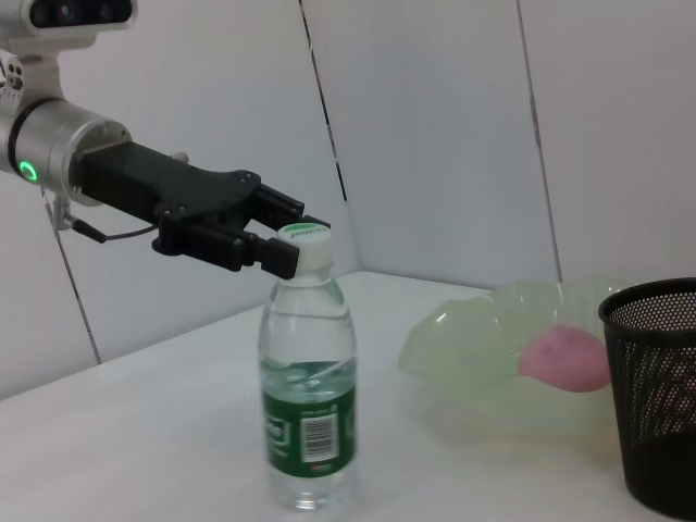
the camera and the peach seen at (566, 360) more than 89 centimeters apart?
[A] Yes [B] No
B
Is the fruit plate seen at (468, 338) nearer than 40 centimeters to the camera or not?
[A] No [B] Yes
A
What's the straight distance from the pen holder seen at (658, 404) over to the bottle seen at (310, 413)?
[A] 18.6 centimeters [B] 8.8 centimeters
A
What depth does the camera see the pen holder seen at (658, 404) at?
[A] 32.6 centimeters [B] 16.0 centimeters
A
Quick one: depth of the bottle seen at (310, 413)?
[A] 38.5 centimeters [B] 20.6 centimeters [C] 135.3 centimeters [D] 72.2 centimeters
A
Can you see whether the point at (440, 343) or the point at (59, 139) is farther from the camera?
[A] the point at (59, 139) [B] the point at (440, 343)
B
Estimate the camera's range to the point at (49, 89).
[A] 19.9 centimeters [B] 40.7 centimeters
B
